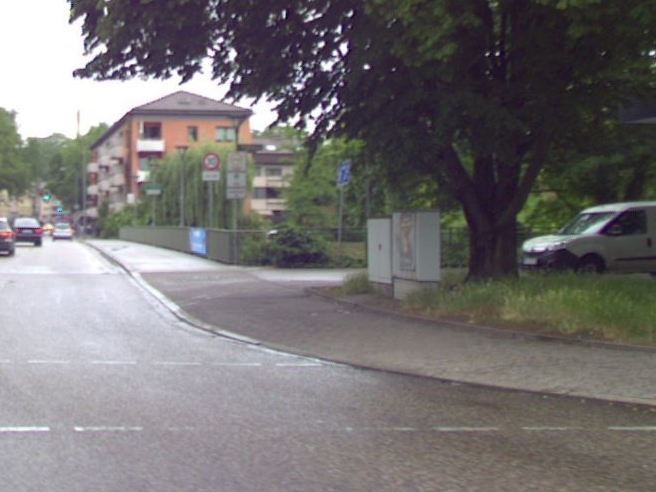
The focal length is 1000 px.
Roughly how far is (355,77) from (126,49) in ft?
13.8

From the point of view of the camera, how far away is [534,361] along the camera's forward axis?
10938mm

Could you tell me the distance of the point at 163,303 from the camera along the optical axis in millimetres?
16823

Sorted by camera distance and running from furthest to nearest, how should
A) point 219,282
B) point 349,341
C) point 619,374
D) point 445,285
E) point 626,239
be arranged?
point 626,239
point 219,282
point 445,285
point 349,341
point 619,374

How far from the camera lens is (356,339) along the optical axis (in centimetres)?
1252

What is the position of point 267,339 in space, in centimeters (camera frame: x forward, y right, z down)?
(1227, -75, 110)

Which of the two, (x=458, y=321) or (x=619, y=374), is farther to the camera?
(x=458, y=321)

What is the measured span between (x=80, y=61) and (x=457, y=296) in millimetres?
6975

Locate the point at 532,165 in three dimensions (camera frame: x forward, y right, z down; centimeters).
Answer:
(1768, 321, -130)

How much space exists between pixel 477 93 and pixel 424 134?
1.02m

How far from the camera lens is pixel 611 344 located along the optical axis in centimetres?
1209

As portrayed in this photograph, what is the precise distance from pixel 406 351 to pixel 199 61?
287 inches

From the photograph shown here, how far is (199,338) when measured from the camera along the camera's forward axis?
475 inches

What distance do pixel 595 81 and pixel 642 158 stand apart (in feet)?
49.1

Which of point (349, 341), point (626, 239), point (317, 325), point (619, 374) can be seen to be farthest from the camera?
point (626, 239)

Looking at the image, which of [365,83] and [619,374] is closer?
[619,374]

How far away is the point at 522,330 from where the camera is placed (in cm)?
1315

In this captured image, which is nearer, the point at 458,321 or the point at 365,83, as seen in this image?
the point at 458,321

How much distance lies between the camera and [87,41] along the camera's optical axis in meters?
16.4

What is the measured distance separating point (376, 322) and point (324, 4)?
8.35 meters

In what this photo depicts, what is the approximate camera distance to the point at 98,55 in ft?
53.1

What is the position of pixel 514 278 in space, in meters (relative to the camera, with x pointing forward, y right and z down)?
(16.07, 2.65, 0.44)

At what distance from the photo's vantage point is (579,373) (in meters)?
10.2
